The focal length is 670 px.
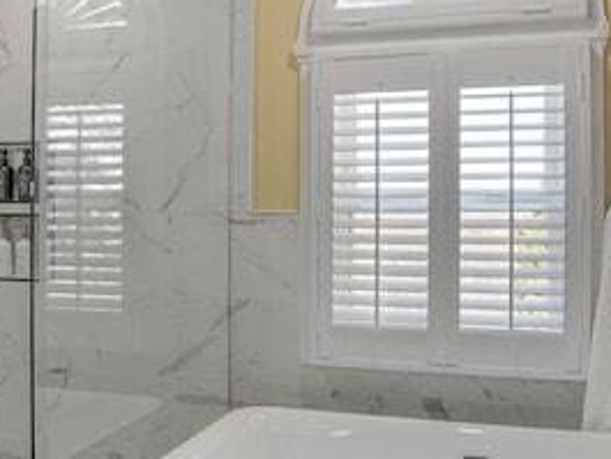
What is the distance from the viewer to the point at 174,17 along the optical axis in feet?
6.96

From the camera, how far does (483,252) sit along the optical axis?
2.21 metres

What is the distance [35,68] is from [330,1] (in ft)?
3.78

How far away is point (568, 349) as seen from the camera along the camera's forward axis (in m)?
2.16

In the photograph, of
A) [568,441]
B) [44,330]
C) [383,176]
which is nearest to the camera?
[44,330]

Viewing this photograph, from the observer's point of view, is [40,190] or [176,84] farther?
[176,84]

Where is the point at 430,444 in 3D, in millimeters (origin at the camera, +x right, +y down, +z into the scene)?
(382, 650, 2035)

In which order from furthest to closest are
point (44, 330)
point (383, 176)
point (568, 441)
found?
1. point (383, 176)
2. point (568, 441)
3. point (44, 330)

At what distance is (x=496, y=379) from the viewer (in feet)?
7.38

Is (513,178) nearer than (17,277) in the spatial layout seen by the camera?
Yes

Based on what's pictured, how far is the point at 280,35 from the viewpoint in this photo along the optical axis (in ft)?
8.06

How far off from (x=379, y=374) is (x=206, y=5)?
142cm

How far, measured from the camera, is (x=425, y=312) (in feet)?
7.48

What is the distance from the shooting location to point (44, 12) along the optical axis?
158 centimetres

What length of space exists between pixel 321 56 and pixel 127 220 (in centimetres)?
93

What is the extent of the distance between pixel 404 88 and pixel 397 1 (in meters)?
0.31

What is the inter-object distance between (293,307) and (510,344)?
77 cm

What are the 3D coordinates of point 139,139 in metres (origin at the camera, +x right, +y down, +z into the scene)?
(-0.47, -0.26, 1.95)

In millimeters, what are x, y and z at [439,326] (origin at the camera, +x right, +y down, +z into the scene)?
(459, 328, 2268)

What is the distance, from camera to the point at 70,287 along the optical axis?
5.63 feet

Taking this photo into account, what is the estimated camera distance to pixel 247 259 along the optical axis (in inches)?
99.0

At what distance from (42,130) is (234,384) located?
1.28 metres

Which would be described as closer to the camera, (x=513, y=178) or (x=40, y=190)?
(x=40, y=190)
